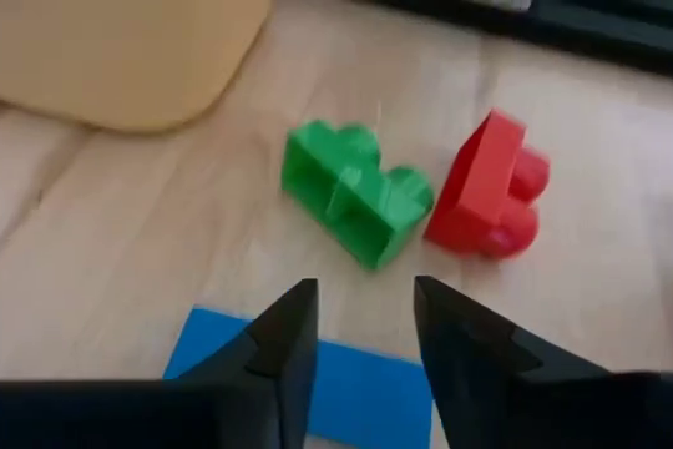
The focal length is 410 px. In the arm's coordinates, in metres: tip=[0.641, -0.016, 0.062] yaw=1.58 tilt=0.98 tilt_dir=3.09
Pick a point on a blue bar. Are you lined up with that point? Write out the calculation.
Blue bar: at (345, 381)
Where the gripper would land if it went straight down: (343, 345)
Offset right in the picture ≈ 0.001 m
Offset up in the picture ≈ -0.011 m
Picture right, in the arm's axes = (cos(yaw), sin(yaw)) = (cos(1.58), sin(1.58)) = (-0.009, 1.000)
Picture up, in the arm's axes = (-sin(yaw), cos(yaw)) = (-1.000, -0.009)
Move = offset right × picture right + offset up × picture up = 0.001 × (-0.009, 1.000) + (-0.011) × (-1.000, -0.009) = (0.011, 0.001) m
Goal = tip + move = (0.641, -0.016) + (0.011, 0.001) = (0.652, -0.015) m
Length of the move = √(0.011² + 0.001²) = 0.011 m
Lined up (within 0.02 m)? 0.011 < 0.02, so yes
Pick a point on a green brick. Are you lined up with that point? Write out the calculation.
Green brick: at (354, 187)
Where the gripper would land if it went straight down: (343, 345)
Offset right in the picture ≈ 0.003 m
Offset up in the picture ≈ 0.055 m
Picture right, in the arm's axes = (cos(yaw), sin(yaw)) = (cos(1.58), sin(1.58)) = (-0.009, 1.000)
Picture up, in the arm's axes = (-sin(yaw), cos(yaw)) = (-1.000, -0.009)
Move = offset right × picture right + offset up × picture up = 0.003 × (-0.009, 1.000) + 0.055 × (-1.000, -0.009) = (-0.055, 0.003) m
Goal = tip + move = (0.641, -0.016) + (-0.055, 0.003) = (0.586, -0.013) m
Length of the move = √((-0.055)² + 0.003²) = 0.055 m
Lined up (within 0.02 m)? 0.055 ≥ 0.02, so no
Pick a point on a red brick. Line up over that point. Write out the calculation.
Red brick: at (490, 187)
Where the gripper would land if it went straight down: (343, 345)
Offset right in the picture ≈ 0.060 m
Offset up in the picture ≈ 0.060 m
Picture right, in the arm's axes = (cos(yaw), sin(yaw)) = (cos(1.58), sin(1.58)) = (-0.009, 1.000)
Picture up, in the arm's axes = (-sin(yaw), cos(yaw)) = (-1.000, -0.009)
Move = offset right × picture right + offset up × picture up = 0.060 × (-0.009, 1.000) + 0.060 × (-1.000, -0.009) = (-0.061, 0.059) m
Goal = tip + move = (0.641, -0.016) + (-0.061, 0.059) = (0.580, 0.043) m
Length of the move = √((-0.061)² + 0.059²) = 0.085 m
Lined up before moving (within 0.02 m)? 0.085 ≥ 0.02, so no
